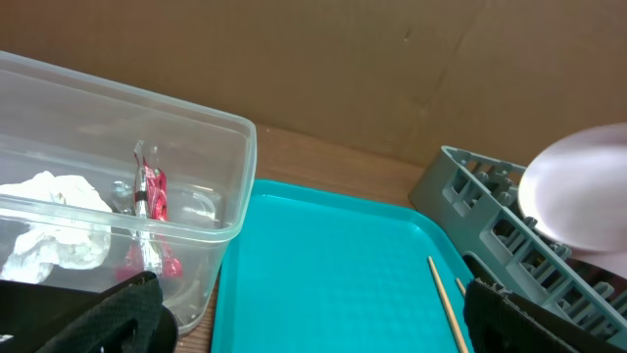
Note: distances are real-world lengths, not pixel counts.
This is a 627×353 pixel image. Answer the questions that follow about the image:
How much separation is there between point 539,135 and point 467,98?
0.21 meters

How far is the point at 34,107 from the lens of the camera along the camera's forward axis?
0.30 metres

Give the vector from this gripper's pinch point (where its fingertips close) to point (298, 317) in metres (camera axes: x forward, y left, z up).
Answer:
(0.183, 0.013, -0.089)

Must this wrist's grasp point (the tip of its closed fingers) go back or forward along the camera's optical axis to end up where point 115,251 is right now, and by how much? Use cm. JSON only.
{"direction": "forward", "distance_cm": 10.4}

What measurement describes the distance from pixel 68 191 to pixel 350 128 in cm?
48.1

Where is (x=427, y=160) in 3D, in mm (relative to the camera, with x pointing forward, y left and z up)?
(687, -244, 37)

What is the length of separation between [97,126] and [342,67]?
0.39m

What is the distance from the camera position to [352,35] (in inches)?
21.07

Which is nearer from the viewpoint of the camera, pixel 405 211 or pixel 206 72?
pixel 405 211

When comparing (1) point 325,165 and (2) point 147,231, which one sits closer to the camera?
(2) point 147,231

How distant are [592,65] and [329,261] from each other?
2.162 feet

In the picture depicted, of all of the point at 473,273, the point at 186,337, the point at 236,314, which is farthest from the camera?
the point at 473,273

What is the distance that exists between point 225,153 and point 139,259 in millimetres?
160

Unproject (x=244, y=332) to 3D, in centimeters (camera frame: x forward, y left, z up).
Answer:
(25.0, 5.5, -12.3)

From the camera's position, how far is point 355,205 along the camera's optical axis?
17.62 inches

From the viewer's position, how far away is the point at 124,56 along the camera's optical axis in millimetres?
523

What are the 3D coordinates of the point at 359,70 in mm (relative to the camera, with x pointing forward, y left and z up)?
(568, -80, 192)

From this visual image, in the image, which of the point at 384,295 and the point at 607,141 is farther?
the point at 607,141

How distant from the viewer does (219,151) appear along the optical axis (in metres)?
0.34

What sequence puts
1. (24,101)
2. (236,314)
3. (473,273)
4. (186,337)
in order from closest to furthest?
(186,337)
(236,314)
(24,101)
(473,273)

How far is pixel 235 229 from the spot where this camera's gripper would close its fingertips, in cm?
11.0

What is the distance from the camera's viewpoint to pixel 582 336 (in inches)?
2.39

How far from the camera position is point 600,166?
406 mm

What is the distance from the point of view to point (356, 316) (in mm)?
300

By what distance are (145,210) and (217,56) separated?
36.1cm

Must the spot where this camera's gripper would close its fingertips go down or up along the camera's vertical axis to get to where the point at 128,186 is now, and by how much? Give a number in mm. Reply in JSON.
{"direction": "up", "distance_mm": 24}

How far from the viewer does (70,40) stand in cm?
50.5
